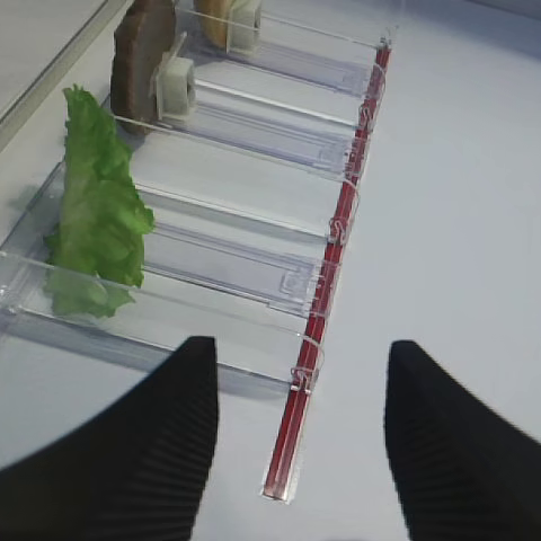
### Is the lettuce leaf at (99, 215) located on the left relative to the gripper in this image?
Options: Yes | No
Yes

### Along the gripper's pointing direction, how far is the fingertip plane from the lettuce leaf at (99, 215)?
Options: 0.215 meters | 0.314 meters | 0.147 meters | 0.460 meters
0.147 meters

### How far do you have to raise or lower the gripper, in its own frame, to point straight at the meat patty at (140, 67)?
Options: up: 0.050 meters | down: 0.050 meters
up: 0.050 meters

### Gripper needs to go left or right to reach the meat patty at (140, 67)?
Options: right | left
left

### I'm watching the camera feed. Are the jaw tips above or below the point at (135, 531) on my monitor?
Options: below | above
above

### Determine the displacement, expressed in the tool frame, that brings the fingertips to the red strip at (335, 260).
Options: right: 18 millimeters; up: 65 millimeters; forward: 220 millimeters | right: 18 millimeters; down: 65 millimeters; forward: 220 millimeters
right: 18 millimeters; down: 65 millimeters; forward: 220 millimeters

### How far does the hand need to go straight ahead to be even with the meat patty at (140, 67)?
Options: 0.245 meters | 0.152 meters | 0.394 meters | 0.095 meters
0.245 meters

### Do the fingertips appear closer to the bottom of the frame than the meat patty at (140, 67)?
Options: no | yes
yes

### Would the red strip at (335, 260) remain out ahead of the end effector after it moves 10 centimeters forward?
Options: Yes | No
Yes

